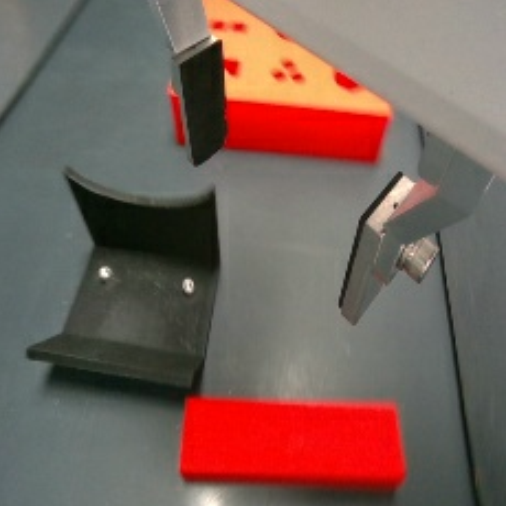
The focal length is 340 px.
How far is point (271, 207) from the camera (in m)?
0.355
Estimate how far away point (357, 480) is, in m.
0.227
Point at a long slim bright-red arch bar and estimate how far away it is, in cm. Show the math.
Pixel: (238, 441)
Edge pixels: (183, 441), (401, 447)
Size in pixels = √((401 - 183)² + (447 - 441)²) = 218 px
Real size ≈ 14.8 cm
Distance from the camera = focal length × real size / size in pixels = 340 × 14.8 / 218 = 23.1 cm
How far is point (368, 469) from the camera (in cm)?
22.6
